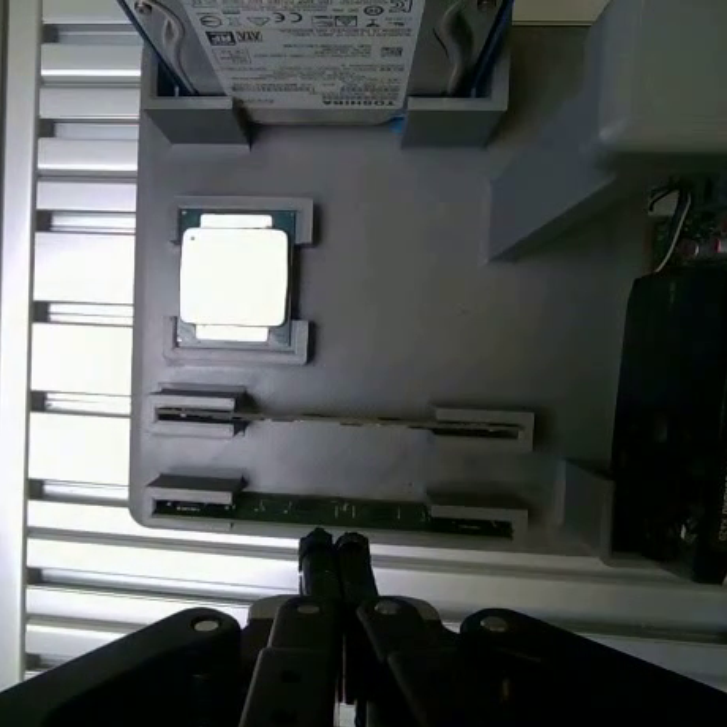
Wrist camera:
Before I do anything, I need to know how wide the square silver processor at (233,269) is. 4 cm
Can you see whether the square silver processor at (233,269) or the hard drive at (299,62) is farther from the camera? the square silver processor
